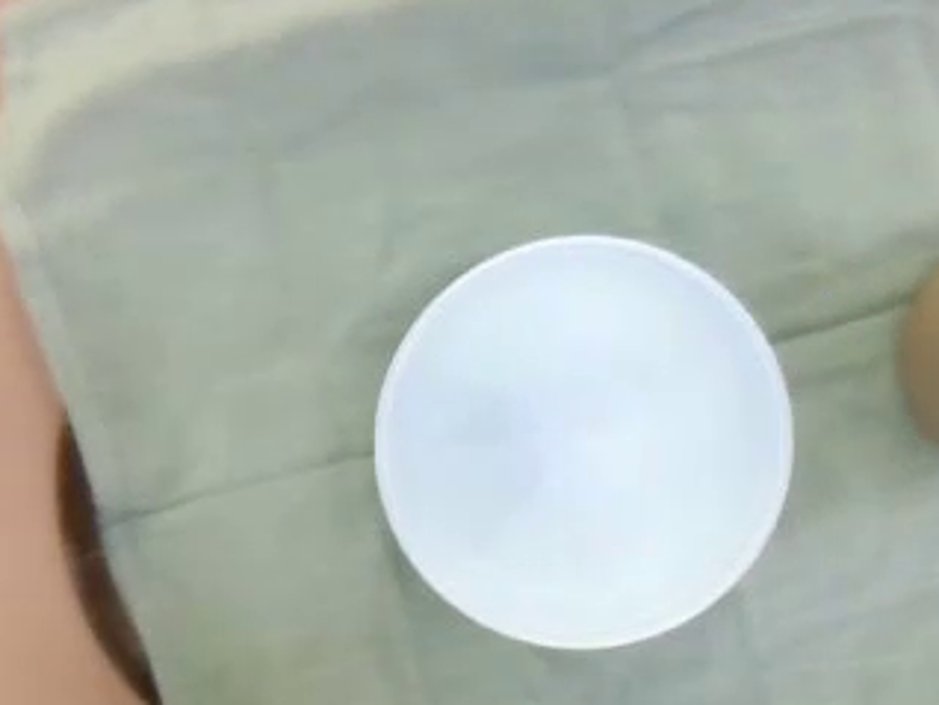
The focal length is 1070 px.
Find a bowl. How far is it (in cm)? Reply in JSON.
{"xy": [583, 414], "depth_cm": 31.4}
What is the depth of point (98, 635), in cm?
31.6
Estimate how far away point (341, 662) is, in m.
0.326
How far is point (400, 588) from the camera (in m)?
0.328
